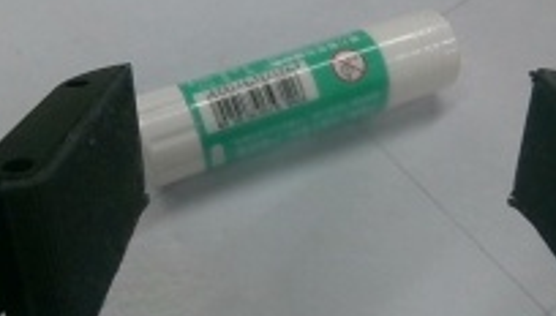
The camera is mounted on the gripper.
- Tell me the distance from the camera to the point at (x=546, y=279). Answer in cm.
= 16.1
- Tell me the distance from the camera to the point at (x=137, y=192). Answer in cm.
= 10.9
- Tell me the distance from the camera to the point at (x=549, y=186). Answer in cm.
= 10.1
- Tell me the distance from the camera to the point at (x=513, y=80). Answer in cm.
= 19.6
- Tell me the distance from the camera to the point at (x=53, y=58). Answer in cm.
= 18.9
